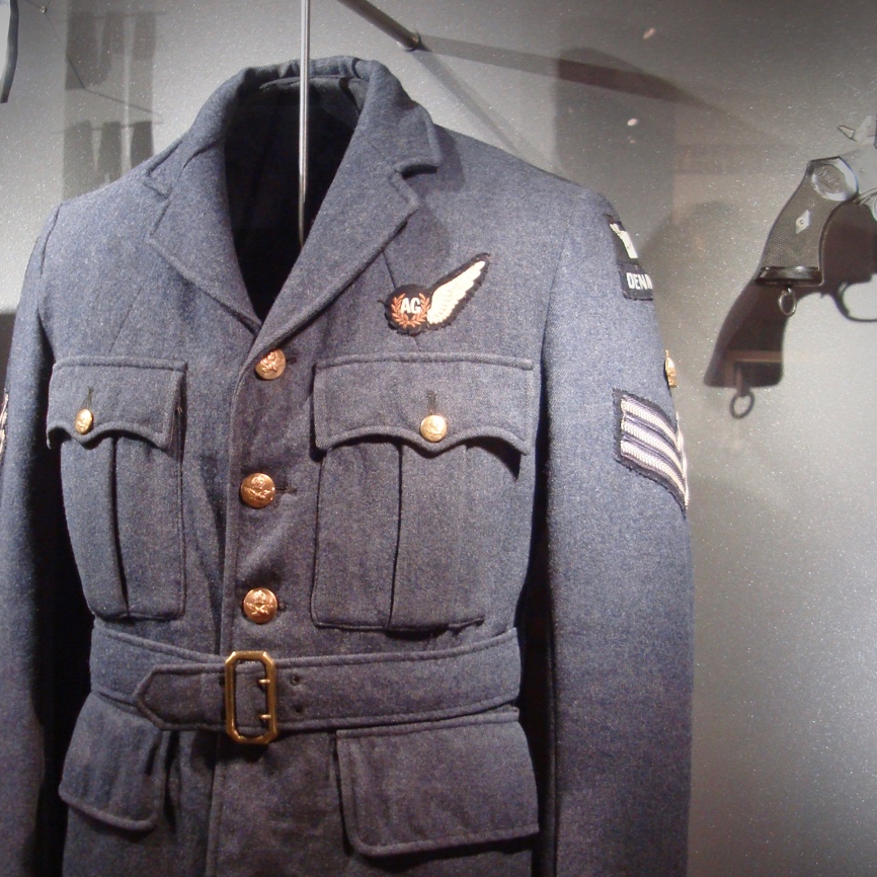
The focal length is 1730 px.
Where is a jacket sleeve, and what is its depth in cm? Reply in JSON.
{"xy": [614, 644], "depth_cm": 122.1}
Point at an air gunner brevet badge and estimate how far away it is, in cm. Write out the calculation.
Location: (434, 299)
Opposite edges: (390, 324), (489, 257)
Apparent span = √((489 − 390)² + (324 − 257)²) = 120 px
True span ≈ 8.6 cm
Distance from the camera = focal length × true span ÷ apparent span = 1730 × 8.6 ÷ 120 = 124.0 cm
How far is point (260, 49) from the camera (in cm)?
154.8
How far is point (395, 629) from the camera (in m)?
1.217
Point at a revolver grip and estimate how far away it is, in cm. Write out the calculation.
Location: (805, 224)
Opposite edges: (775, 284), (840, 158)
Apparent span = √((840 − 775)² + (284 − 158)²) = 142 px
True span ≈ 11.5 cm
Distance from the camera = focal length × true span ÷ apparent span = 1730 × 11.5 ÷ 142 = 140.1 cm
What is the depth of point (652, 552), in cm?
123.0
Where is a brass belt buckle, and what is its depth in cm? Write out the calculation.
Location: (267, 692)
Opposite edges: (249, 650), (255, 742)
Apparent span = √((255 − 249)² + (742 − 650)²) = 92 px
True span ≈ 6.5 cm
Distance from the camera = focal length × true span ÷ apparent span = 1730 × 6.5 ÷ 92 = 122.2 cm
